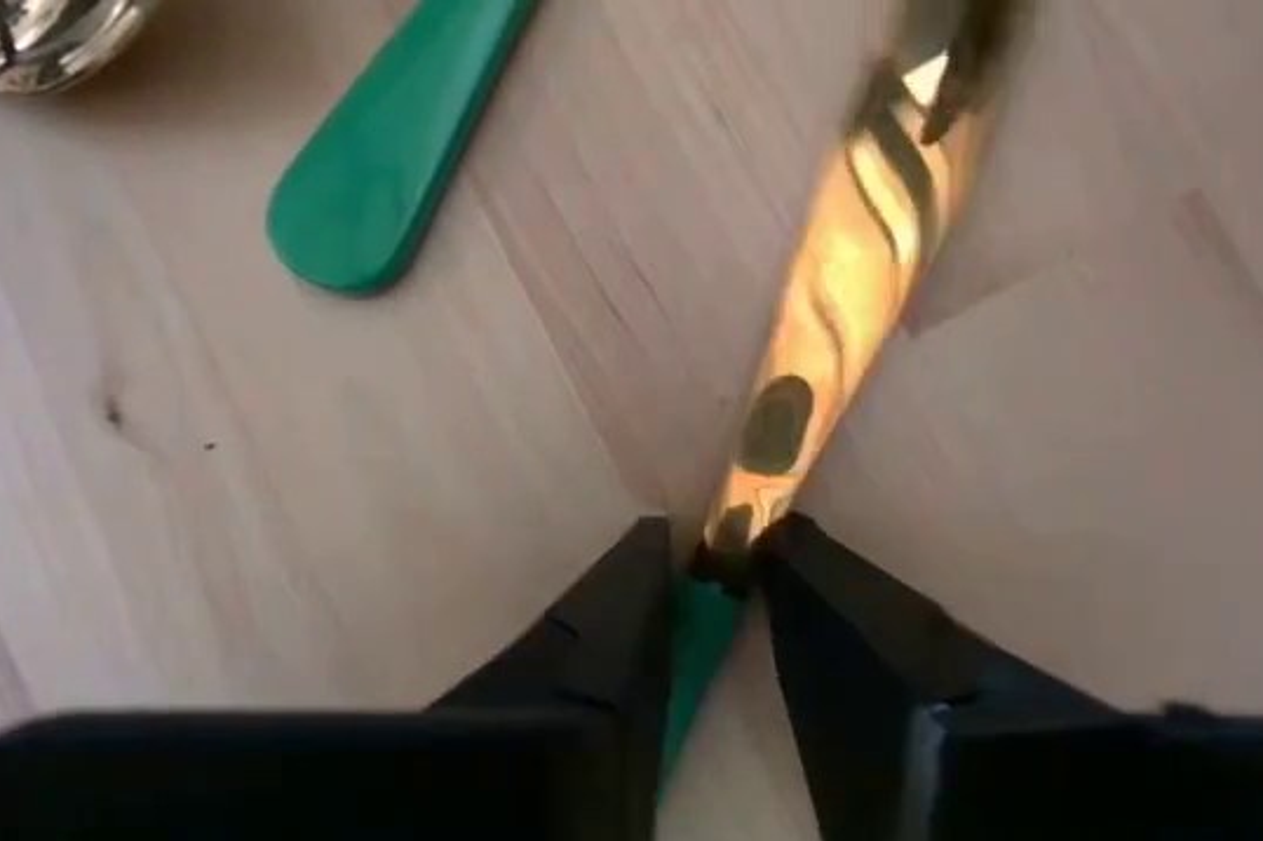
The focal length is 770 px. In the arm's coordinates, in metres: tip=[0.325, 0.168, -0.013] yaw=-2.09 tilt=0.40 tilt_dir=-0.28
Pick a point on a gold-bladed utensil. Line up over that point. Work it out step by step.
Gold-bladed utensil: pixel (843, 280)
Going straight down, the gripper lands at: (728, 546)
Offset right in the image ≈ 0.014 m
Offset up in the image ≈ 0.036 m
Image right, in the arm's axes = (cos(yaw), sin(yaw)) = (cos(-2.09), sin(-2.09)) = (-0.496, -0.868)
Image up, in the arm's axes = (-sin(yaw), cos(yaw)) = (0.868, -0.496)
Move = offset right × image right + offset up × image up = 0.014 × (-0.496, -0.868) + 0.036 × (0.868, -0.496) = (0.024, -0.030) m
Goal = tip + move = (0.325, 0.168) + (0.024, -0.030) = (0.349, 0.138) m
Length of the move = √(0.024² + (-0.030)²) = 0.038 m
Lined up to begin with (within 0.02 m)? 0.038 ≥ 0.02, so no
